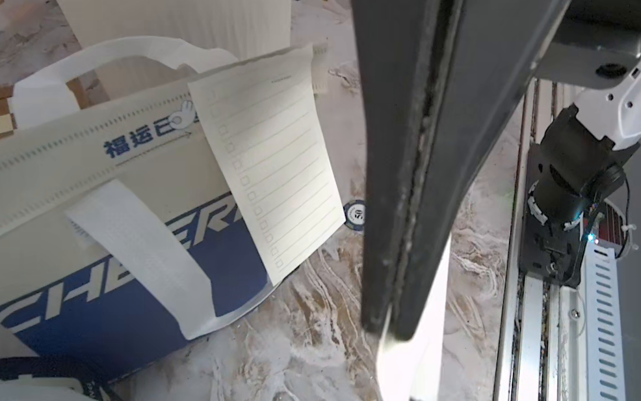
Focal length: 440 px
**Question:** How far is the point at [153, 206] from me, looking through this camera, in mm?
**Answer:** That's 260 mm.

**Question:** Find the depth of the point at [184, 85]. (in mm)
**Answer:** I'd say 226 mm.

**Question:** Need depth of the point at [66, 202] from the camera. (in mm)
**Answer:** About 226 mm from the camera.

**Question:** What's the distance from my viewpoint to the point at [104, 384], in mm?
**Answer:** It's roughly 343 mm from the lens.

